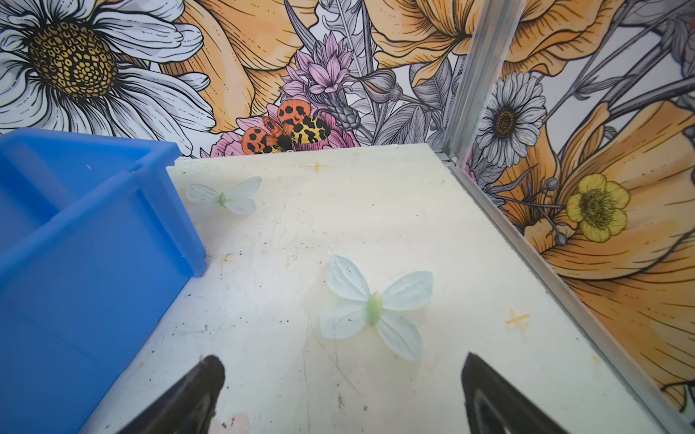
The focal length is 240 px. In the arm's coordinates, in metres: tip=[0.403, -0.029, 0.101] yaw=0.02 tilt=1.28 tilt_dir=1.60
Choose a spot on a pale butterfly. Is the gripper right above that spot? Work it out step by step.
Pale butterfly: pixel (363, 308)
Going straight down, the gripper lands at: (340, 420)
Gap right in the picture ≈ 0.021 m
Gap up in the picture ≈ 0.076 m
Picture right, in the arm's axes = (cos(yaw), sin(yaw)) = (cos(0.02), sin(0.02)) = (1.000, 0.020)
Picture up, in the arm's axes = (-sin(yaw), cos(yaw)) = (-0.020, 1.000)
Move = gap right × picture right + gap up × picture up = 0.021 × (1.000, 0.020) + 0.076 × (-0.020, 1.000) = (0.019, 0.076) m
New position = tip + move = (0.403, -0.029) + (0.019, 0.076) = (0.422, 0.047) m
Distance to move = √(0.019² + 0.076²) = 0.078 m
Lined up (within 0.02 m)? 0.078 ≥ 0.02, so no
